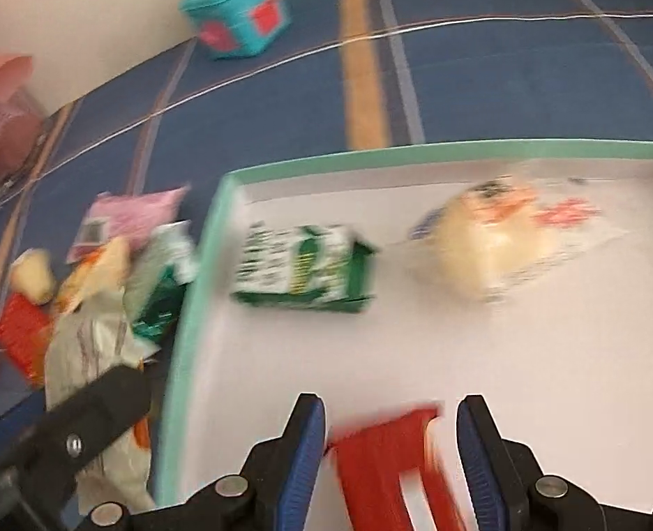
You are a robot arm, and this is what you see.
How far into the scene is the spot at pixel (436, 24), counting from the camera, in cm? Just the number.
33.3

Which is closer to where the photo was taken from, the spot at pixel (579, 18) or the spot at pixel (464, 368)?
spot at pixel (464, 368)

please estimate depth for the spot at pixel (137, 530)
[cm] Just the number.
6.8

